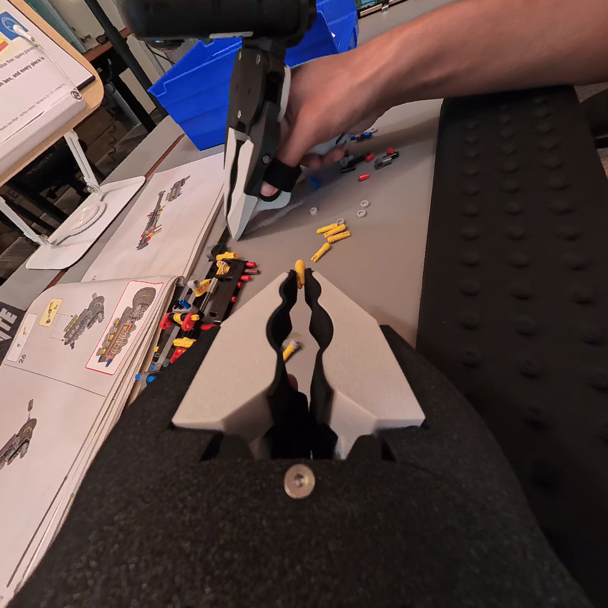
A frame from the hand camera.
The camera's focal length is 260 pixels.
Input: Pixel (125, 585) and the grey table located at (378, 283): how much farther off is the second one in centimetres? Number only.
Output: 15.7
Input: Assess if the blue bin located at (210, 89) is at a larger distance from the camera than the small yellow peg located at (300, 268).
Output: Yes.
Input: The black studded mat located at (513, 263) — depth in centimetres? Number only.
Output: 14.7
